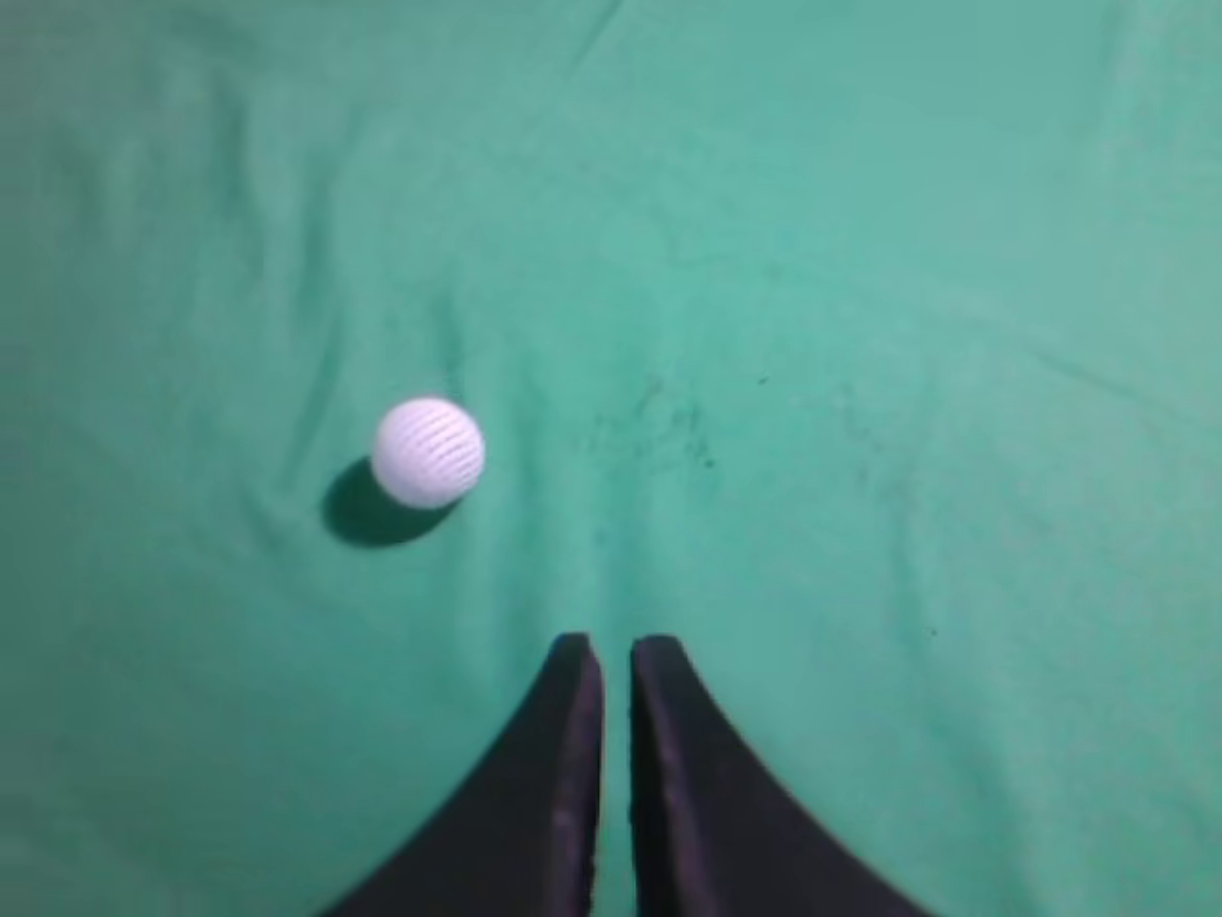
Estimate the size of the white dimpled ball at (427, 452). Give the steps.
Real size ~ 3.9 cm
Endpoints: (427, 398), (427, 509)
Apparent size = 509 - 398 = 111 px
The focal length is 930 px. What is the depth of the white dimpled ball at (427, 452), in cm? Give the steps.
Depth = focal length * real size / apparent size = 930 * 3.9 / 111 = 32.7 cm
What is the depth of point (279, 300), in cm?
39.8
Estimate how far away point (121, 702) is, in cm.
32.0
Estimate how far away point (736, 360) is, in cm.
38.0
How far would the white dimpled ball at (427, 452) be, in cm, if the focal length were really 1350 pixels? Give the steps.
Depth = focal length * real size / apparent size = 1350 * 3.9 / 111 = 47.4 cm
